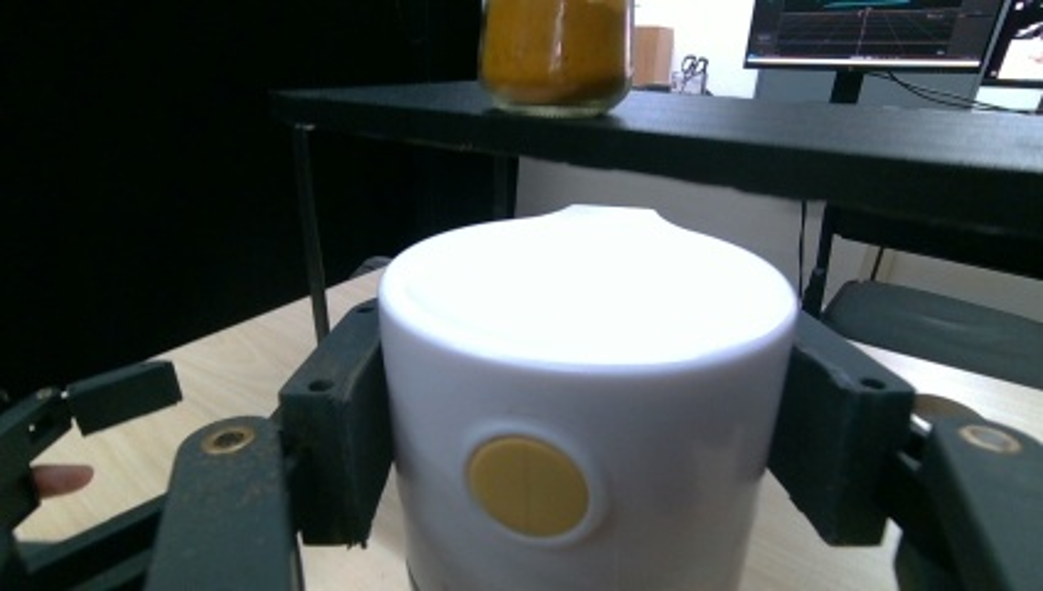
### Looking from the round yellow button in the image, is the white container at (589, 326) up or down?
Up

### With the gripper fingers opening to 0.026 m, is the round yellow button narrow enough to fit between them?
Yes

